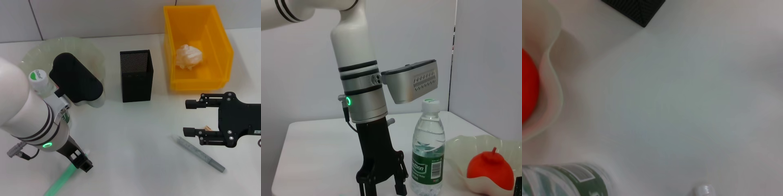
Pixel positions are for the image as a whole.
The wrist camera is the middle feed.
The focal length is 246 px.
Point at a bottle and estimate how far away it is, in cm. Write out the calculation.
Position in the image: (426, 151)
Opposite edges: (412, 147), (444, 148)
Span in pixels = √((444 - 412)² + (148 - 147)²) = 32 px
True span ≈ 5.8 cm
Depth = focal length × true span / span in pixels = 246 × 5.8 / 32 = 44.6 cm
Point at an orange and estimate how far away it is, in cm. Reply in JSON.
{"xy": [489, 171], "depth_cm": 46.4}
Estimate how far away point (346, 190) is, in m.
0.48
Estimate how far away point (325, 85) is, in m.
0.86
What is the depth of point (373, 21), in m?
0.85
